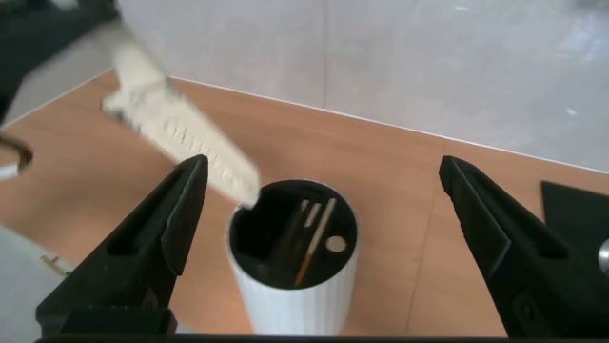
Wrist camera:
Question: is point (401,204) nearer to camera compared to the holder located at (292,257)
Answer: No.

Question: Tell me the distance between the camera and point (382,20). Use cm.
Answer: 59.3 cm.

Question: I'd like the distance from the camera to point (427,112). Use cm.
Answer: 67.9 cm.

Question: I need to know: is point (34,95) nearer the camera than point (212,220) is?
Answer: No.

Question: Is point (218,272) less than 20 cm from the camera?
Answer: No.

Question: I need to know: is point (599,182) over 29 cm from the camera?
Answer: Yes.

